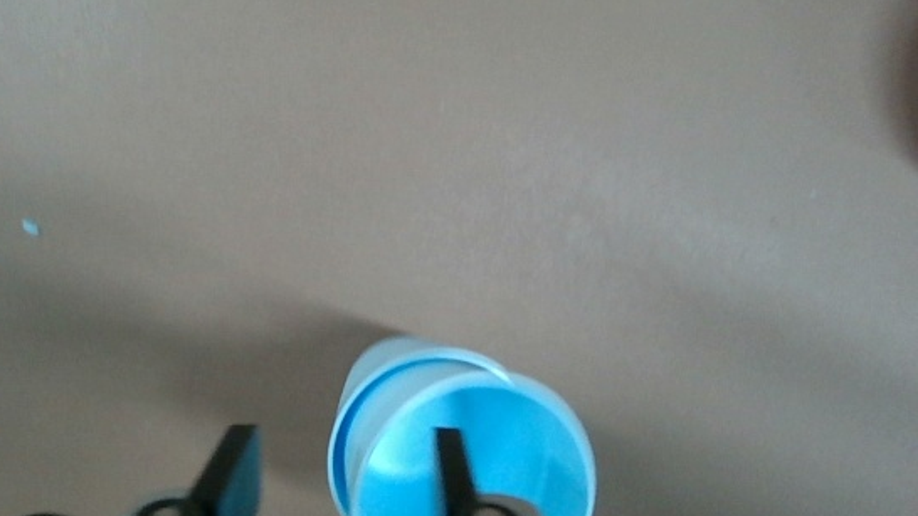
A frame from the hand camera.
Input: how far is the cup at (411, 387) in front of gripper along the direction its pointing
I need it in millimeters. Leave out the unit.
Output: 51
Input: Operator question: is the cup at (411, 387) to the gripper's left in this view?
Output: No.
